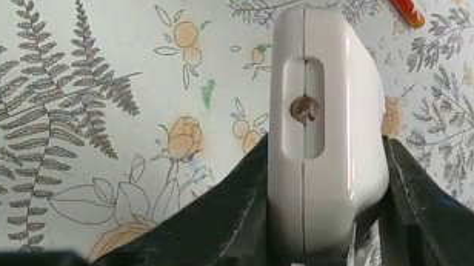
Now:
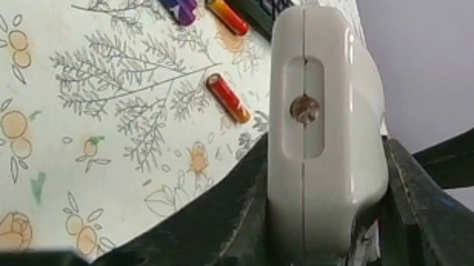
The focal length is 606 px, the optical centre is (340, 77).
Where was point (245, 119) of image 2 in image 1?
[419, 23]
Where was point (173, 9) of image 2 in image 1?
out of view
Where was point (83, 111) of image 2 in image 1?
[252, 19]
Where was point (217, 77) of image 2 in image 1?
out of view
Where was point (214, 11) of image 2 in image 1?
out of view
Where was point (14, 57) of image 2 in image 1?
out of view
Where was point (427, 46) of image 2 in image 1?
out of view
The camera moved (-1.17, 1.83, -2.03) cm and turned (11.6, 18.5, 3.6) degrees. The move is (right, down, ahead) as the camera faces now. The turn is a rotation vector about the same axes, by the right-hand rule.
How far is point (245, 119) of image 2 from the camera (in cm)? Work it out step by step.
In image 1: (419, 23)
Lens distortion: small
Without the rotation = (419, 23) rotated by (-11.6, -18.5, -3.6) degrees = (221, 149)
Parallax in y = 149 − 119 = 30 px
Pixels from centre = 149 − 77 = 72 px
Depth = (focal length × move down − pixels from centre × move ahead) / parallax = (606 × 1.83 − 72 × (-2.03)) / 30 = (1108.98 − (-146.16)) / 30 = 1255.14 / 30 = 41.8 cm
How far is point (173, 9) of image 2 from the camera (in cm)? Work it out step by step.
In image 1: out of view, so can't triangulate
Estimated depth ≈ 36.3 cm
